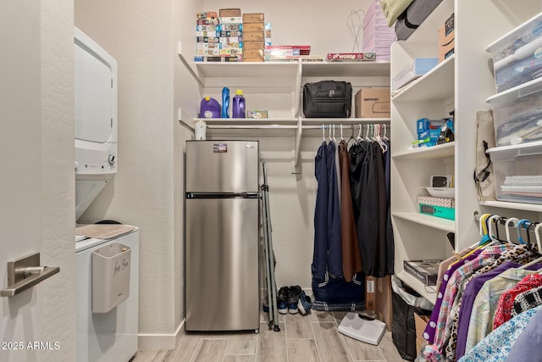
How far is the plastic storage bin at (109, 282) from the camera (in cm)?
129.6
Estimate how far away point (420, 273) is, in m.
1.70
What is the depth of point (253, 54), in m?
2.27
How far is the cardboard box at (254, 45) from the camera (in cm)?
227.9
